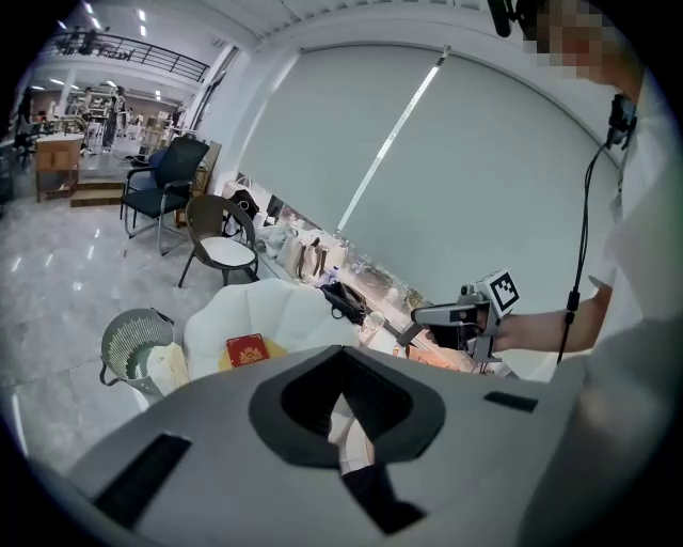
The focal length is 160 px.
Prompt: Would you say the book located at [248, 349] sits under 100 centimetres away from the camera? (yes/no)
Response: Yes.

Prompt: Is the camera more than 80 centimetres away from point [402, 288]? (yes/no)
Response: Yes.

Prompt: Is distance camera to point [279, 262] smaller than 300 centimetres? (yes/no)
Response: Yes.

Prompt: How far into the scene is point [367, 151], counting from the camera? Roughly is fine. Write numbers in words.
Response: Ninety-three centimetres.

Prompt: Seen from the camera, which is farther off, point [226, 169] or point [362, 229]?
Response: Point [226, 169].

